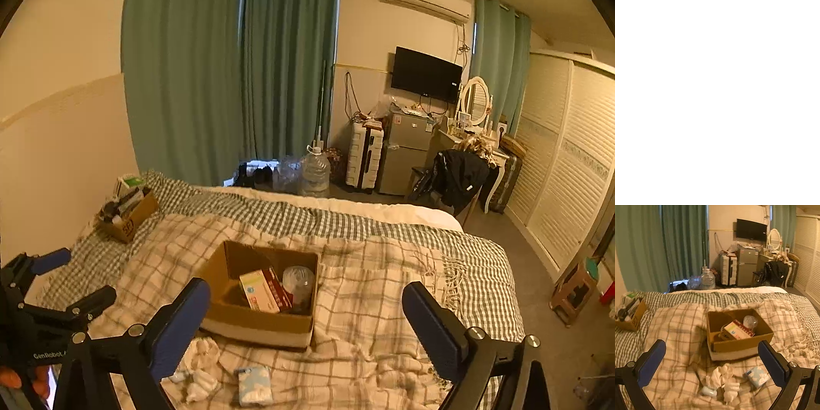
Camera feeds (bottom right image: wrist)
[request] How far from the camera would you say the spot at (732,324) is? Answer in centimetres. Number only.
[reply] 43.4
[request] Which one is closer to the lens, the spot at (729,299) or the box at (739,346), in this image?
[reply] box at (739,346)
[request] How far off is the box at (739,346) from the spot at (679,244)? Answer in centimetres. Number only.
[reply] 212.0
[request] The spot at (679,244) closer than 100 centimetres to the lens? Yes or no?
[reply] no
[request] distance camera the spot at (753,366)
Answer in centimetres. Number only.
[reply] 34.2
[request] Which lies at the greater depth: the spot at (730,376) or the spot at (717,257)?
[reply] spot at (717,257)
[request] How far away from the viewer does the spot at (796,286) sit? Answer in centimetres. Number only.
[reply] 231.1
